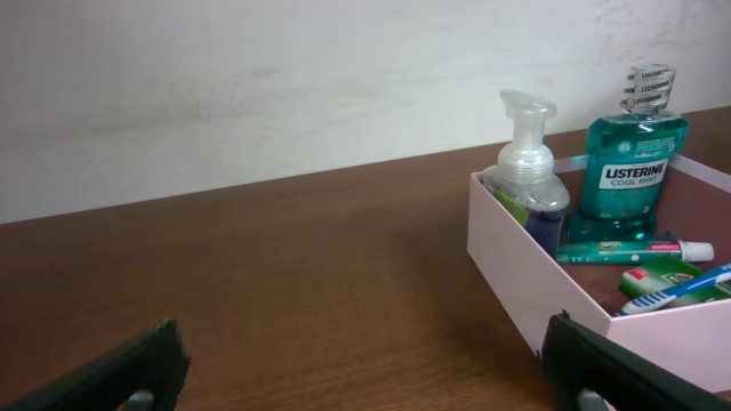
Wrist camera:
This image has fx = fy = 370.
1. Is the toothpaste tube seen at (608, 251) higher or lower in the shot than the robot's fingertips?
higher
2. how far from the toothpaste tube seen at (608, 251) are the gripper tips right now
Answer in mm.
about 342 millimeters
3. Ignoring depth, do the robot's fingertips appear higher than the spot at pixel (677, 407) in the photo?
yes
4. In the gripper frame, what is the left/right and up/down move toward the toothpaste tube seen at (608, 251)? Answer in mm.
229 millimeters to the right, 120 millimeters down
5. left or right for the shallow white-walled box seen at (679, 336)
right
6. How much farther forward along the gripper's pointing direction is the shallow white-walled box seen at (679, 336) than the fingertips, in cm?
about 7.8 centimeters
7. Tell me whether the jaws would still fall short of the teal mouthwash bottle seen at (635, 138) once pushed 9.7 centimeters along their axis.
yes
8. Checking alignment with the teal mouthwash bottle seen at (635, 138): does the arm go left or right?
right
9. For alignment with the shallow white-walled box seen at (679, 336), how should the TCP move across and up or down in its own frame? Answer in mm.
171 millimeters to the right, 79 millimeters down
